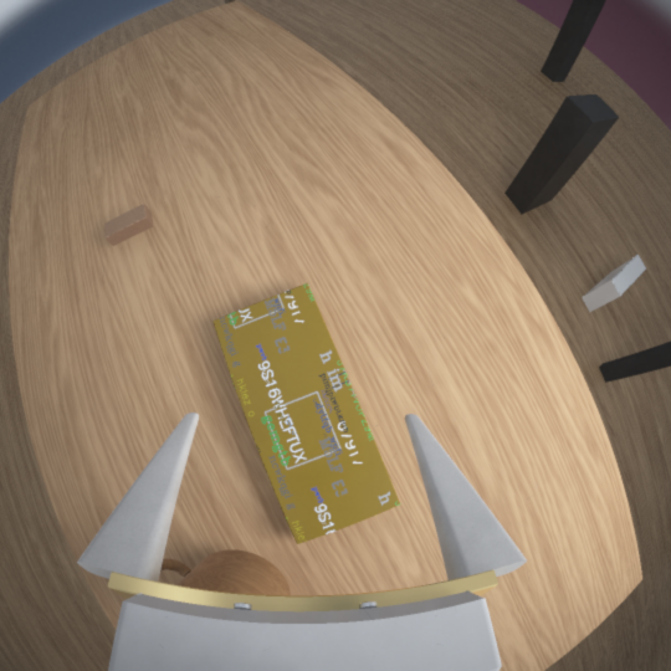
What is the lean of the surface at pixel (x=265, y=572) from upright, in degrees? Approximately 1°.
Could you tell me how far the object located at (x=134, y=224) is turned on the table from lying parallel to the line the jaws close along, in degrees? Approximately 20°.
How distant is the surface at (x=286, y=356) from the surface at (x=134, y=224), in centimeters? Approximately 21 cm.
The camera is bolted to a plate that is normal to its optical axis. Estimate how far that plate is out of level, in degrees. Approximately 15°.
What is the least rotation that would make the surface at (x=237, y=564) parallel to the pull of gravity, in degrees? Approximately 1°.
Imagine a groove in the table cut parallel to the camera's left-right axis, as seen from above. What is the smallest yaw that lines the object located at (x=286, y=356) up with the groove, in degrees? Approximately 67°.
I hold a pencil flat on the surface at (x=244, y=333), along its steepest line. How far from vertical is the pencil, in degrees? Approximately 90°.
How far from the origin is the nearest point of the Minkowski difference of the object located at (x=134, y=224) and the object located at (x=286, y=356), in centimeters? Approximately 14 cm.
